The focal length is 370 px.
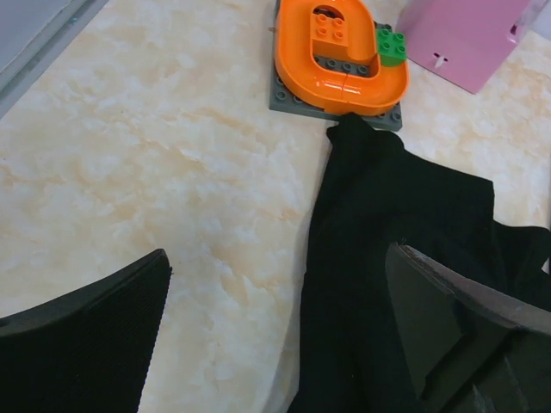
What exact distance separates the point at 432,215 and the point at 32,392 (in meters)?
0.306

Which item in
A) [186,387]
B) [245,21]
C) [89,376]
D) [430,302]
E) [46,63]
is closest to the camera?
[89,376]

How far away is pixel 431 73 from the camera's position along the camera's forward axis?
0.398 metres

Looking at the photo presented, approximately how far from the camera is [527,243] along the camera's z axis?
0.316 metres

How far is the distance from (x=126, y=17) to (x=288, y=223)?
237 mm

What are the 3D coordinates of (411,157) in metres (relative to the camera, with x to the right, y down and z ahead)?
(0.121, -0.043, 0.329)

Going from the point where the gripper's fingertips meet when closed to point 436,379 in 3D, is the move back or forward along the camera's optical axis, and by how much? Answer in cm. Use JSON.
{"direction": "back", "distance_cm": 4.7}

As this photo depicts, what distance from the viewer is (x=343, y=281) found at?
0.265 meters

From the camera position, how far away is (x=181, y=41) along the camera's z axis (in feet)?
1.113

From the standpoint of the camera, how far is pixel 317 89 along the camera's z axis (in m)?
0.326

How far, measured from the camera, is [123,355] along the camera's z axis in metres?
0.104

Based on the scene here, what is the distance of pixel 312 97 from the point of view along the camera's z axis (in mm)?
322

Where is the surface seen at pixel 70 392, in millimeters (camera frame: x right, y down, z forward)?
(-43, 39, 78)

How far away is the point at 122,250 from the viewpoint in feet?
0.867

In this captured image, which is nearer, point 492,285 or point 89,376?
point 89,376

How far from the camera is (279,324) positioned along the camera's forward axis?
27.0cm

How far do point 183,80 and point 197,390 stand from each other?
0.247m

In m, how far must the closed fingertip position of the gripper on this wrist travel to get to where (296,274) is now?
0.142

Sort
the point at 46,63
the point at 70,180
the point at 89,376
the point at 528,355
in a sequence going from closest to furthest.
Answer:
1. the point at 528,355
2. the point at 89,376
3. the point at 70,180
4. the point at 46,63

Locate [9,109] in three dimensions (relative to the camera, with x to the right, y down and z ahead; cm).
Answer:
(-20.2, -7.3, 28.3)

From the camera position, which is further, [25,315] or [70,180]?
[70,180]

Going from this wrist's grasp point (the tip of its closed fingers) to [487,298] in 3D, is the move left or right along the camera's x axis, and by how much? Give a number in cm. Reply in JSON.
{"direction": "right", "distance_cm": 5.2}

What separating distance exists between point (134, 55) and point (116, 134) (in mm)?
80

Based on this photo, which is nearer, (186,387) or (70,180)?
(186,387)

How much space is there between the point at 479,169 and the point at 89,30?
385 millimetres

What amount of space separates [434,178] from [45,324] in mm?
322

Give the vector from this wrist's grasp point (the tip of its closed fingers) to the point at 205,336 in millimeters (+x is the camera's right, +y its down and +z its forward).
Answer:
(-51, 70, 107)
